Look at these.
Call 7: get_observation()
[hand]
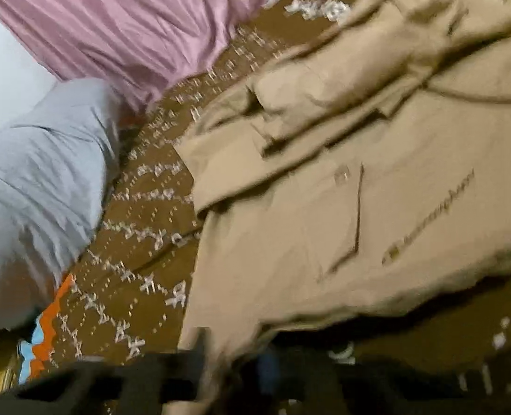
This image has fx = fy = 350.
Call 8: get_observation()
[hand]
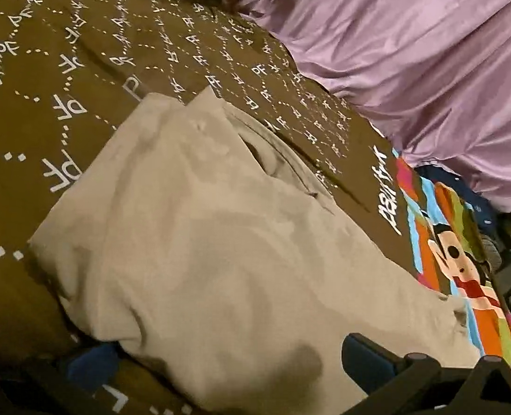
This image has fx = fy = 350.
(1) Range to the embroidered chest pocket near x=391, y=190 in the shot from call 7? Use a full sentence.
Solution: The camera is separated from the embroidered chest pocket near x=391, y=190 in the shot from call 7 by 220 millimetres.
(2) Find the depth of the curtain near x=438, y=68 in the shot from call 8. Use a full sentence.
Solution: The camera is separated from the curtain near x=438, y=68 in the shot from call 8 by 1134 millimetres.
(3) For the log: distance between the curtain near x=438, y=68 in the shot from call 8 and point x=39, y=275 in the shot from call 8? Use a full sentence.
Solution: From the curtain near x=438, y=68 in the shot from call 8 to point x=39, y=275 in the shot from call 8 it is 1413 millimetres.
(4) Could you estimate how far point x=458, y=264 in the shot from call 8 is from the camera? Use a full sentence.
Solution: Point x=458, y=264 in the shot from call 8 lies at roughly 798 millimetres from the camera.
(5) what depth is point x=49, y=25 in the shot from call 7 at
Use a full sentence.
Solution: Point x=49, y=25 in the shot from call 7 sits 1053 millimetres from the camera.
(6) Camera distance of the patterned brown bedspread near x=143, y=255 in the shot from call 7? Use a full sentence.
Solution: In camera coordinates, the patterned brown bedspread near x=143, y=255 in the shot from call 7 has a depth of 458 millimetres.
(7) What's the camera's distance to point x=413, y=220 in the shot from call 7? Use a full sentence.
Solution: The distance between the lens and point x=413, y=220 in the shot from call 7 is 192 millimetres.
